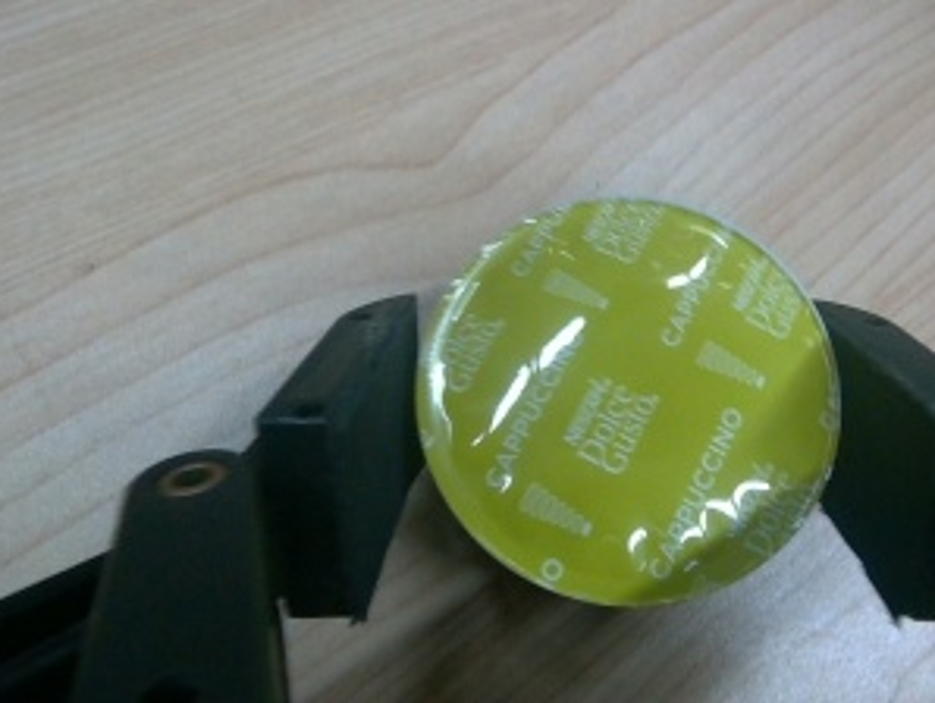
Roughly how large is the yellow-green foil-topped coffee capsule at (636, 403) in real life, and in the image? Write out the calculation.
Physical size ≈ 4.6 cm
Opposite edges: (418, 403), (836, 403)
Size in pixels = 836 − 418 = 418 px
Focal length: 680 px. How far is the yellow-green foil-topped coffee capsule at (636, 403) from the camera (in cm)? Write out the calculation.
Depth = focal length × physical size / size in pixels = 680 × 4.6 / 418 = 7.5 cm
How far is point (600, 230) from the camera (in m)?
0.08
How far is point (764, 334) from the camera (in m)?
0.08
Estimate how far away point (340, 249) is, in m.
0.13
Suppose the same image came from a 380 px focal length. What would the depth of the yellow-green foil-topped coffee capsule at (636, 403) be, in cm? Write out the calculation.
Depth = focal length × physical size / size in pixels = 380 × 4.6 / 418 = 4.2 cm
